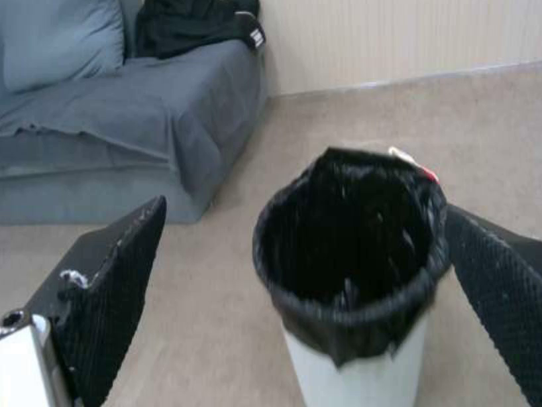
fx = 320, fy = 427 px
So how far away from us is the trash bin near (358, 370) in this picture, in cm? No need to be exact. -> Approximately 39 centimeters.
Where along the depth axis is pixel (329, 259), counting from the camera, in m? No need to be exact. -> Approximately 0.58 meters.
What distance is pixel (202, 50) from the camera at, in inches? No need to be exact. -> Approximately 47 inches.
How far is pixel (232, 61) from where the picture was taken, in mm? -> Approximately 1125 millimeters.
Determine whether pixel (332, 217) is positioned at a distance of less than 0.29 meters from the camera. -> No.
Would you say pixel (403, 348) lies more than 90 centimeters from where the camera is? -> No.
